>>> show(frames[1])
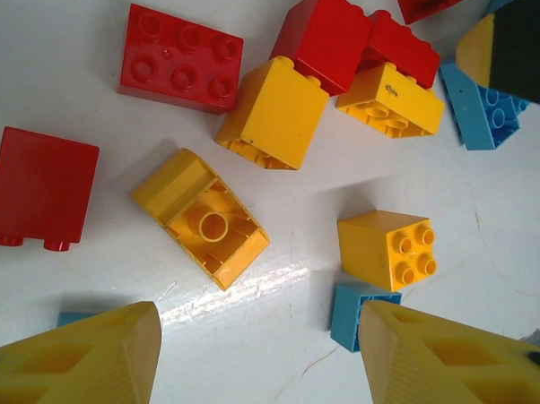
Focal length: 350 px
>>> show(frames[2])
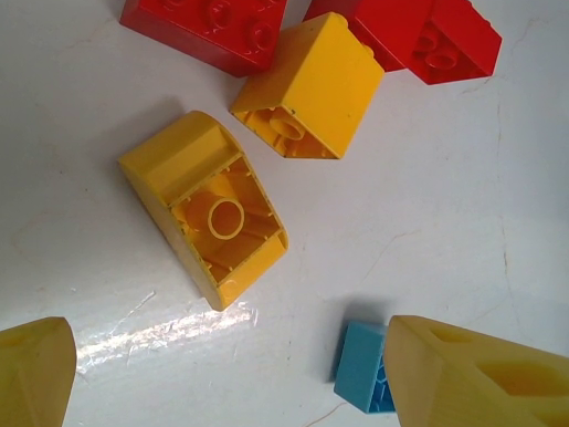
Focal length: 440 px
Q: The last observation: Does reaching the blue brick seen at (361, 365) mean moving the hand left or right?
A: right
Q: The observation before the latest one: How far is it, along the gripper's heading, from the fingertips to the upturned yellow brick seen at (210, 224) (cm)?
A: 6.2 centimetres
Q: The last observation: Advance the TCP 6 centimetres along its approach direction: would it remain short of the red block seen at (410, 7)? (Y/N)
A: Y
